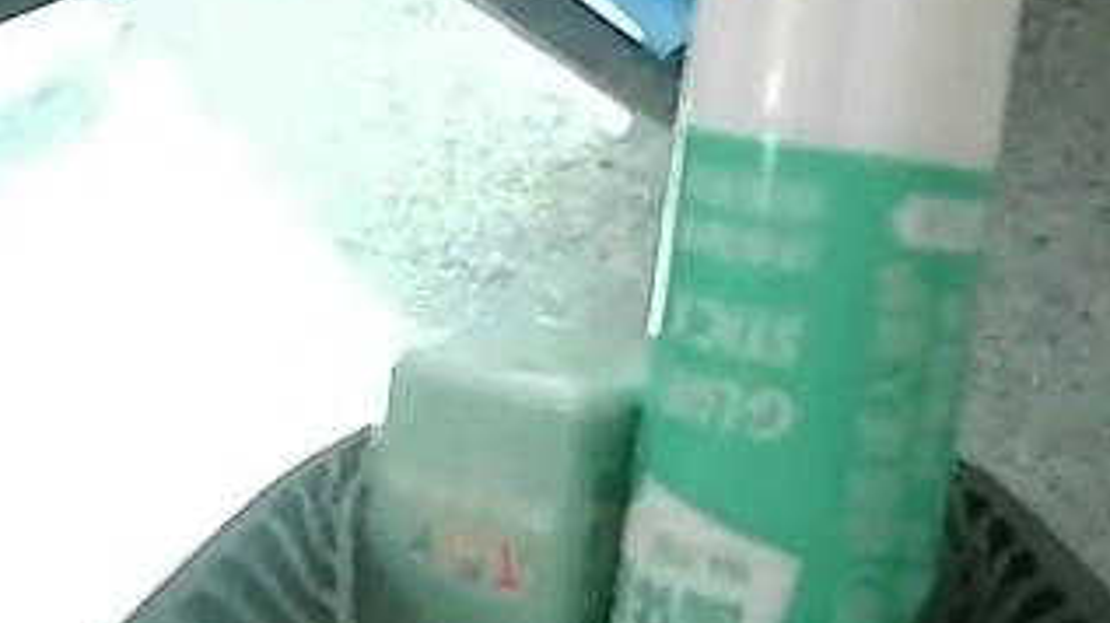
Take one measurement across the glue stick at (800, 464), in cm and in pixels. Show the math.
Actual size ~ 2.0 cm
Endpoints: (637, 442), (946, 484)
Size in the image = sqrt((946 - 637)**2 + (484 - 442)**2) = 312 px
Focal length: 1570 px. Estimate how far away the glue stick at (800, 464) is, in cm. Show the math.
Distance = focal length * actual size / size in the image = 1570 * 2.0 / 312 = 10.1 cm
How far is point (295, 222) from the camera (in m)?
0.473
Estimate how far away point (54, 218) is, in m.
0.481
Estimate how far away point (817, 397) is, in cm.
9.7
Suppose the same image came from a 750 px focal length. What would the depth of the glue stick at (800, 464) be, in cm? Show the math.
Distance = focal length * actual size / size in the image = 750 * 2.0 / 312 = 4.8 cm
